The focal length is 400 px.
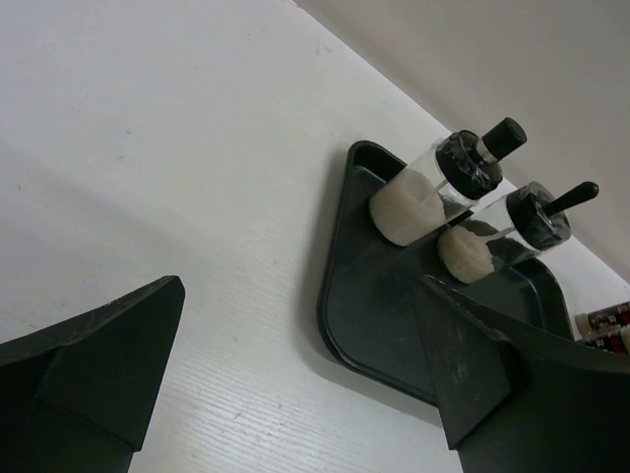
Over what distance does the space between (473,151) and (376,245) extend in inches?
4.62

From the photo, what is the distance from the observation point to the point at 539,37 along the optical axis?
0.502 metres

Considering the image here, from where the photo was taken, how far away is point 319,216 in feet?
1.141

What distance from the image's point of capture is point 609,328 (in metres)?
0.505

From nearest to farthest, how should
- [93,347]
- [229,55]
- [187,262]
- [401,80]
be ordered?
[93,347], [187,262], [229,55], [401,80]

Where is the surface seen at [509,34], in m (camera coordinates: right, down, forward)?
(0.250, -0.259, 0.508)

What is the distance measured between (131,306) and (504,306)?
0.439m

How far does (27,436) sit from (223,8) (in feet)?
1.454

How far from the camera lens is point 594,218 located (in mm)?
688

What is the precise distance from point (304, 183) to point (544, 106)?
42.0 cm

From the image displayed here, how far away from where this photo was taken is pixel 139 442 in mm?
112

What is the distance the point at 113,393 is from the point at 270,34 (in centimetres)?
43.3

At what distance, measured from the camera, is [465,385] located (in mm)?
101

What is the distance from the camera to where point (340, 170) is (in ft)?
1.298

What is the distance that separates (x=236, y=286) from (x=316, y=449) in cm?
11.7

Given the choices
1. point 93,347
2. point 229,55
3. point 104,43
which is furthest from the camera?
point 229,55

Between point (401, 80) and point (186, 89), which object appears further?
point (401, 80)

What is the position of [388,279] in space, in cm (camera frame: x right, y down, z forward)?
(6.7, 3.9, 36.0)

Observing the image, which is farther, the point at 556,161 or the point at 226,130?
the point at 556,161

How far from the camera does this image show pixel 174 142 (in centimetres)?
29.6

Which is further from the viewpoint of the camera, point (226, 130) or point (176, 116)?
point (226, 130)

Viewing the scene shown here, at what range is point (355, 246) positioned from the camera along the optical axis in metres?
0.355

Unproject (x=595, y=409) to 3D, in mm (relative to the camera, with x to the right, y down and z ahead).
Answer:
(39, 24, 55)
